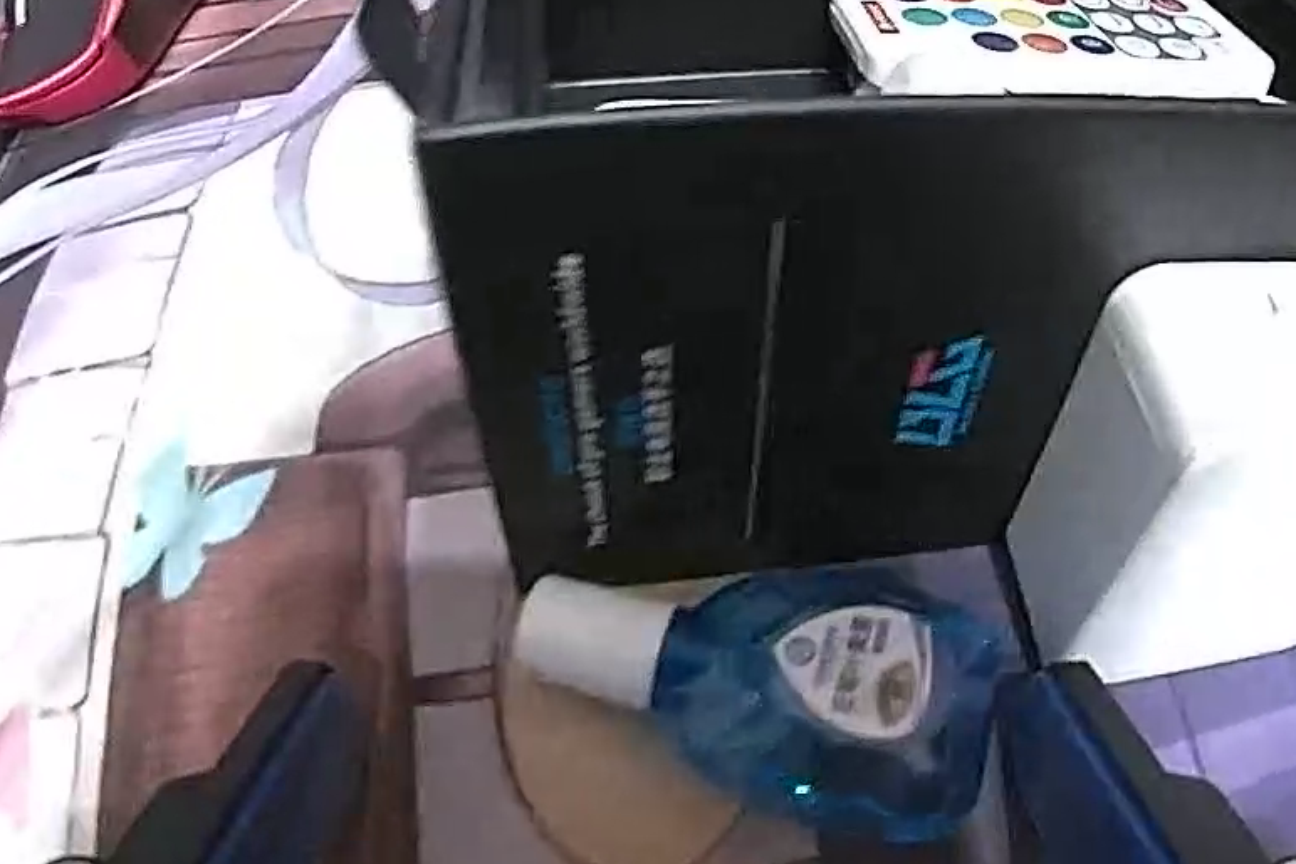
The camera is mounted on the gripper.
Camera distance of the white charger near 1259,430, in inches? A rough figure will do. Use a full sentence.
Looking through the camera, the white charger near 1259,430 is about 3 in away.
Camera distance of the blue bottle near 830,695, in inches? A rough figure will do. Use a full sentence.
Looking through the camera, the blue bottle near 830,695 is about 4 in away.
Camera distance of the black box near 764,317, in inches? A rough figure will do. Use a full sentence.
Looking through the camera, the black box near 764,317 is about 4 in away.
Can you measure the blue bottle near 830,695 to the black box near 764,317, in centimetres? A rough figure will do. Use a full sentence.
The estimated distance from the black box near 764,317 to the blue bottle near 830,695 is 4 cm.
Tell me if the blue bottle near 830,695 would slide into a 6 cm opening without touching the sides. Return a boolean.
true
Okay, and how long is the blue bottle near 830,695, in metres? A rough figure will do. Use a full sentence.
The object referred to as the blue bottle near 830,695 is roughly 0.06 m long.
